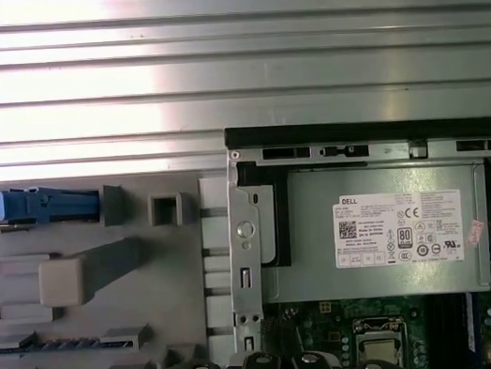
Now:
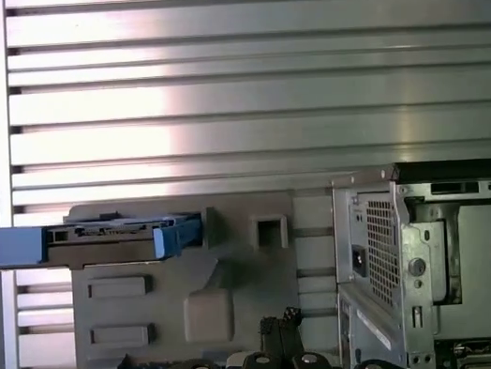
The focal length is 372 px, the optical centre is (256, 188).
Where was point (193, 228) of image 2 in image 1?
[85, 204]
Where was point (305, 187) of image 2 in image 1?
[211, 167]
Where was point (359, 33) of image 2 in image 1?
[267, 16]
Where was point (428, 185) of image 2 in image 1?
[260, 150]
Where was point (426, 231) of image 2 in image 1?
[255, 194]
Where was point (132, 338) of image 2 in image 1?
[38, 314]
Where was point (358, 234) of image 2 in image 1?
hidden
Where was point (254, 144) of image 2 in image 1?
[162, 125]
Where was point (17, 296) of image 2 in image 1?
out of view
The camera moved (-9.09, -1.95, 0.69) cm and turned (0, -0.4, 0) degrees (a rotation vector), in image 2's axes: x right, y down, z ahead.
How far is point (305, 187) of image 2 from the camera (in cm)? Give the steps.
Match in image 1: (211, 167)
Lens distortion: small
Corrected for the turn = (211, 167) rotated by (0, 0.4, 0) degrees = (214, 167)
Parallax in x = 214 - 305 = -91 px
Pixels from centre = 214 - 256 = -42 px
Depth = (focal length * move right - pixels from centre * move ahead) / parallax = (372 * (-9.09) - (-42) * 0.69) / (-91) = (-3381.48 - (-28.98)) / (-91) = -3352.5 / (-91) = 36.8 cm
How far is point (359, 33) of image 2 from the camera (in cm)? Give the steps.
Match in image 1: (267, 16)
Lens distortion: small
Corrected for the turn = (267, 16) rotated by (0, 0.4, 0) degrees = (270, 16)
Parallax in x = 270 - 359 = -89 px
Pixels from centre = 270 - 256 = 14 px
Depth = (focal length * move right - pixels from centre * move ahead) / parallax = (372 * (-9.09) - 14 * 0.69) / (-89) = (-3381.48 - 9.66) / (-89) = -3391.14 / (-89) = 38.1 cm
